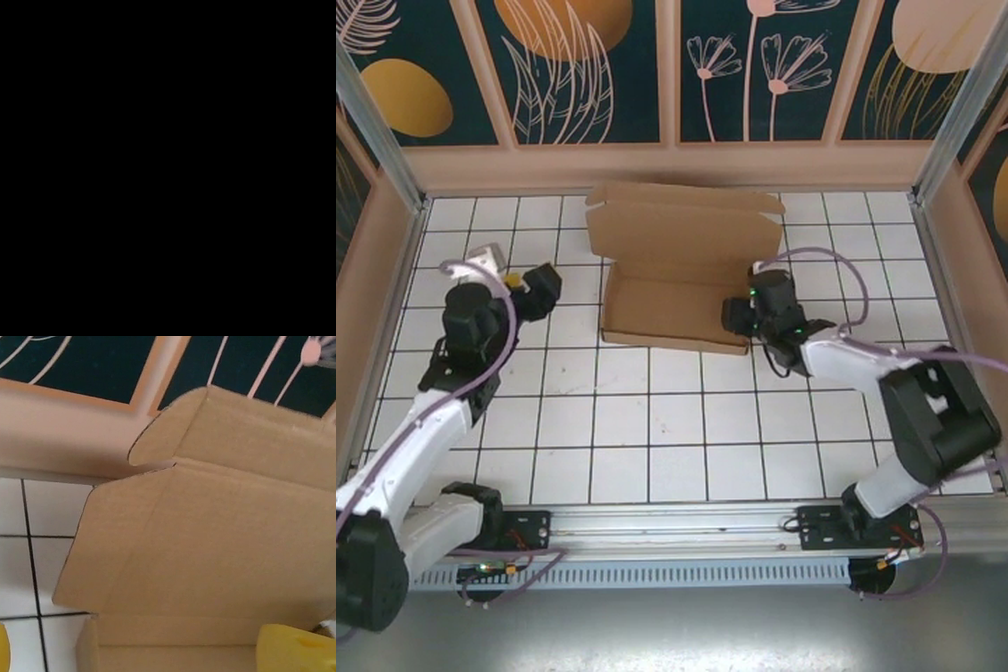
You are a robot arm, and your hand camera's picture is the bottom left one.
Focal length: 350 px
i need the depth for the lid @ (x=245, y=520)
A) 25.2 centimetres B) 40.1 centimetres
A
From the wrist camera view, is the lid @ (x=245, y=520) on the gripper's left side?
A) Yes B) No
B
